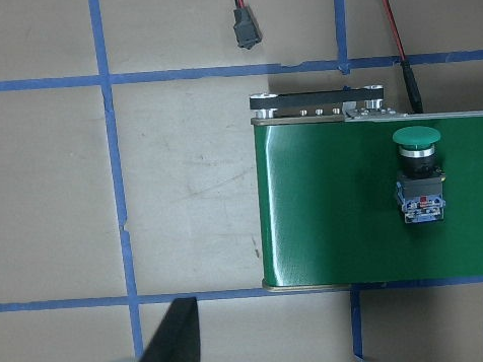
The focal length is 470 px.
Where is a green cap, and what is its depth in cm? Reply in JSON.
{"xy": [413, 137], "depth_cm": 39.5}
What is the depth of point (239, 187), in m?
0.49
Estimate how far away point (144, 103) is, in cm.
47.6
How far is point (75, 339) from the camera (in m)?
0.52
